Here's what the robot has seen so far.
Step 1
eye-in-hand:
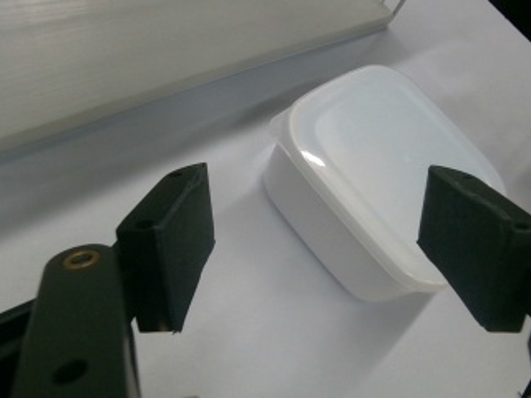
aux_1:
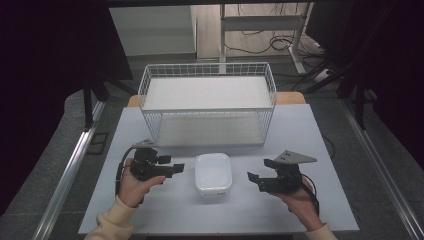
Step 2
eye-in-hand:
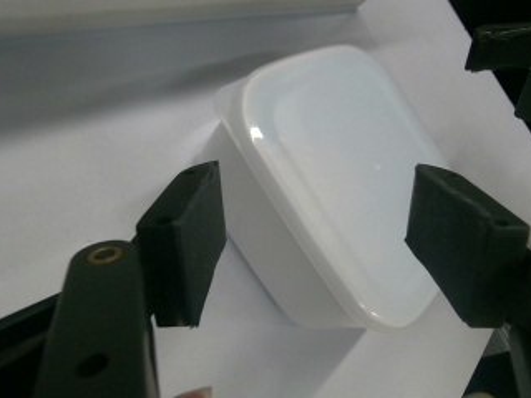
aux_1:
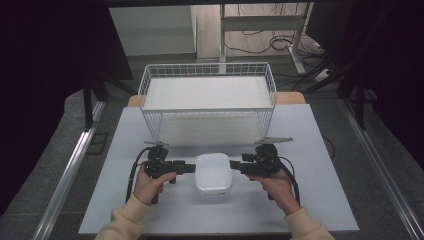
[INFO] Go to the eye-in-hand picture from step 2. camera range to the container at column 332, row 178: 15 centimeters
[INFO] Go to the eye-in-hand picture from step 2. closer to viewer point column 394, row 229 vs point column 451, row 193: point column 451, row 193
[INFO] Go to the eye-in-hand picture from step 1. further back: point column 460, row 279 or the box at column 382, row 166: the box at column 382, row 166
